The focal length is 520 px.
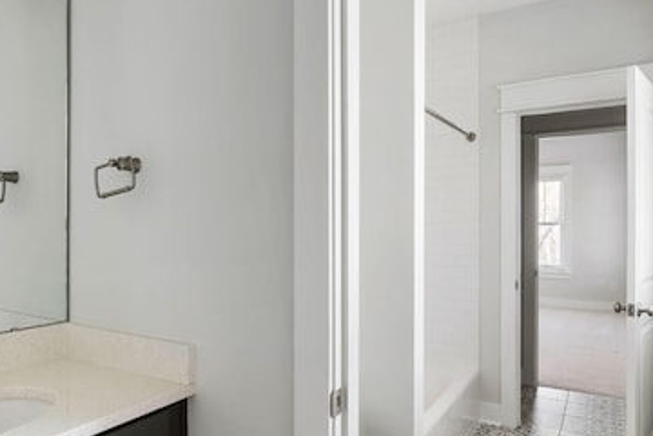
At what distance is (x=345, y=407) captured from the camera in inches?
48.3

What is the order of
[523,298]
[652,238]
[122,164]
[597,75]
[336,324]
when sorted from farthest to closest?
[523,298]
[597,75]
[652,238]
[122,164]
[336,324]

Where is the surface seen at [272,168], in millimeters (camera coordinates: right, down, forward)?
(-137, -122, 1283)

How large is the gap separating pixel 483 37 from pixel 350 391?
3.12m

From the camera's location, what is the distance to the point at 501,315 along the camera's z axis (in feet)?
11.8

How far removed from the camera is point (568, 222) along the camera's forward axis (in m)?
8.53

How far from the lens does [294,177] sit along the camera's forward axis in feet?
4.03

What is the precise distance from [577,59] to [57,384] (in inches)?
132

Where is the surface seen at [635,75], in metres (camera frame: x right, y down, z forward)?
(1.40, -0.65, 2.56)

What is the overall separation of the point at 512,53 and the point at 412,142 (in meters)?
1.87

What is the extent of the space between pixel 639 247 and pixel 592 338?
4.25m

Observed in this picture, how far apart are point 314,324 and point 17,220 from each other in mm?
1019

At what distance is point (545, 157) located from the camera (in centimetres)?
864

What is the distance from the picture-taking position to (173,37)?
1432 millimetres

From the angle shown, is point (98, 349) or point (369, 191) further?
point (369, 191)

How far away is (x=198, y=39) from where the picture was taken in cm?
139

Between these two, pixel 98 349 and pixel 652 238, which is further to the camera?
pixel 652 238

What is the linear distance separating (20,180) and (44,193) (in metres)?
0.08

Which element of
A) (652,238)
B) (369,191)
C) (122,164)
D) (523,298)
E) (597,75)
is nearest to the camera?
(122,164)

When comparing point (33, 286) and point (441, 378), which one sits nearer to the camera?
point (33, 286)

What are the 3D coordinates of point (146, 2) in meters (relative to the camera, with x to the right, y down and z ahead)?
(-0.53, -0.62, 1.49)

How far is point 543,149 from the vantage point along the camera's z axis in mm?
8611

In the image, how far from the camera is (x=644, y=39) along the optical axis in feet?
10.5
